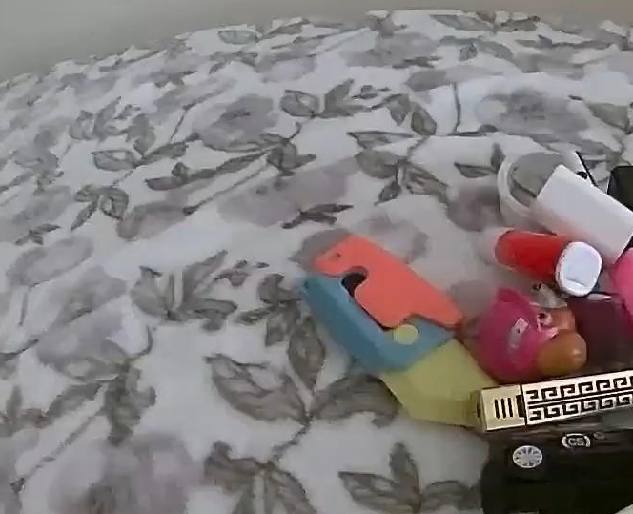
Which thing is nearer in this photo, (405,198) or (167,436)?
(167,436)

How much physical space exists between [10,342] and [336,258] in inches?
8.12

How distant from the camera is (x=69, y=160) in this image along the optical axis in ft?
1.517

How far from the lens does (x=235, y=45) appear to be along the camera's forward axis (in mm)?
549

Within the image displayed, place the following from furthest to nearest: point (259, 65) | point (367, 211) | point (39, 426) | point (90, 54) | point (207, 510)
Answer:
point (90, 54) > point (259, 65) > point (367, 211) > point (39, 426) > point (207, 510)

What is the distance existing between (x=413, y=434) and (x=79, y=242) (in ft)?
0.856

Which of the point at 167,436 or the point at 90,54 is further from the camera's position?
the point at 90,54

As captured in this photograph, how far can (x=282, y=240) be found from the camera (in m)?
0.308

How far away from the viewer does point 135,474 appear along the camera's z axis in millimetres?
236

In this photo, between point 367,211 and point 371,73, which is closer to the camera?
point 367,211

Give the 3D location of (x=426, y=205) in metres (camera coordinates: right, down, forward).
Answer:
(0.059, -0.029, 0.316)

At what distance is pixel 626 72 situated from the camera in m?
0.392

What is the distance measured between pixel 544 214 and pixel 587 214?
18 millimetres

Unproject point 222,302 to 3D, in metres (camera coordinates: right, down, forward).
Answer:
(-0.048, 0.022, 0.296)

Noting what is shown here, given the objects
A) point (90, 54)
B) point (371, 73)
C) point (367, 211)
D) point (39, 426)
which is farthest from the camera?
point (90, 54)

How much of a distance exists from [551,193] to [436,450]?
11.5 cm

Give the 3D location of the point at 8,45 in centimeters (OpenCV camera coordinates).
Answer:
(-43.0, -30.7, 69.3)

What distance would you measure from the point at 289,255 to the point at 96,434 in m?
0.130

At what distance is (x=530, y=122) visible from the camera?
1.178 ft

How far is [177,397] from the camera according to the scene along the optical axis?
0.261 meters

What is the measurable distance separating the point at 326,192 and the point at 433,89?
144 millimetres

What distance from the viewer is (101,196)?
0.405m

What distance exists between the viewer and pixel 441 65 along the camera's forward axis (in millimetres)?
435
